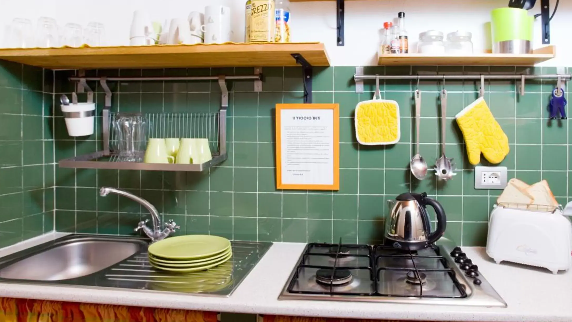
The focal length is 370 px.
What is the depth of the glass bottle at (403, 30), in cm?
142.4
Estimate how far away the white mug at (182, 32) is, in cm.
142.8
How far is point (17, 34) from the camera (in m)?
1.462
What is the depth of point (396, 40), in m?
1.419
